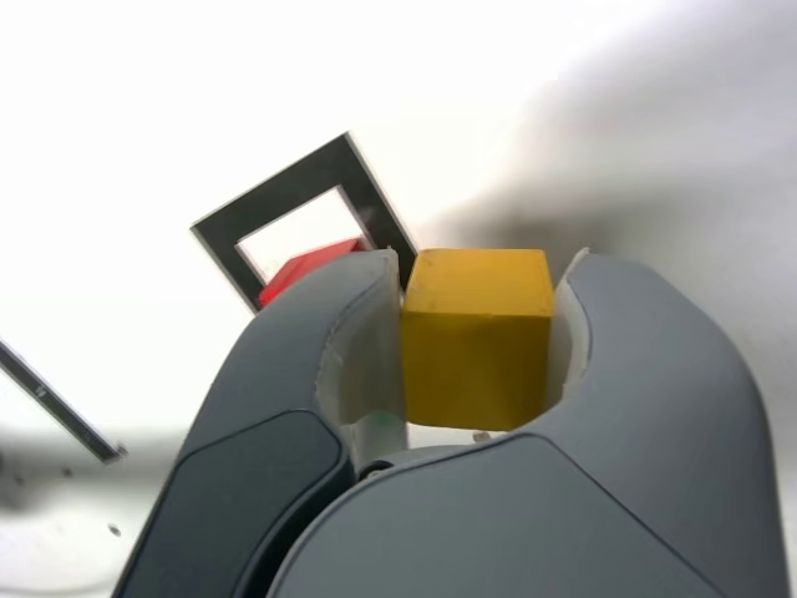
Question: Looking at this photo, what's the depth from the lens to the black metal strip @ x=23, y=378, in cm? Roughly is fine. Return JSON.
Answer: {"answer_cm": 32}

